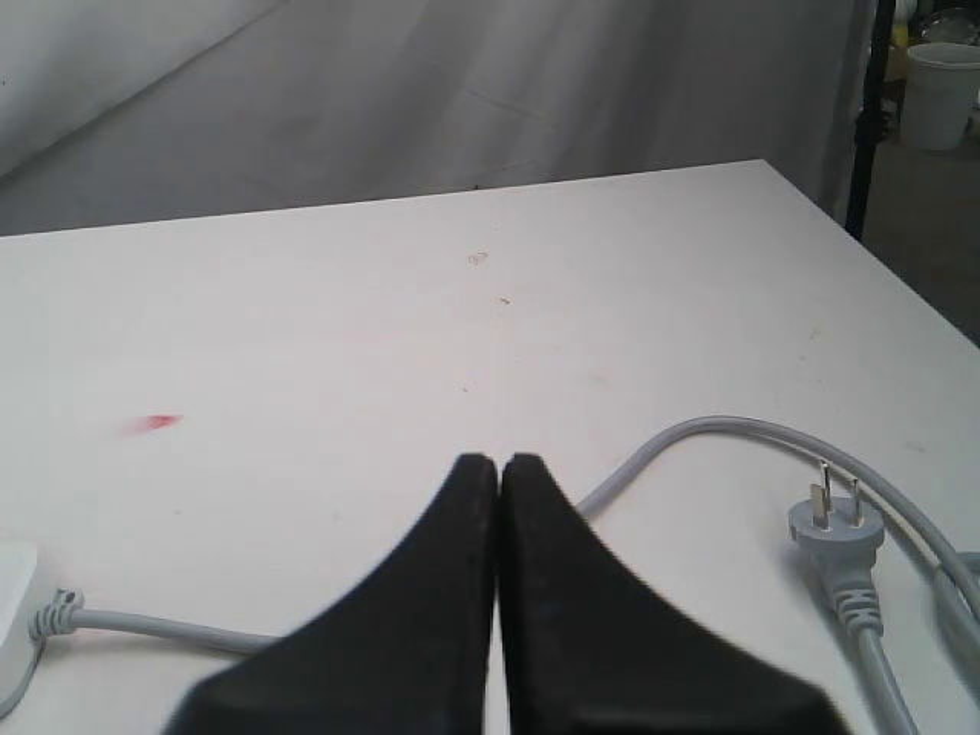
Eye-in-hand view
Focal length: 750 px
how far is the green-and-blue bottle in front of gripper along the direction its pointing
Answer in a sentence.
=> No green-and-blue bottle in view, so I can't say.
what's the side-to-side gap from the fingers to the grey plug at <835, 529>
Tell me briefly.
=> 5.3 inches right, roughly.
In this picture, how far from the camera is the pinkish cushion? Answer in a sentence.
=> I don't see the pinkish cushion anywhere in the frame.
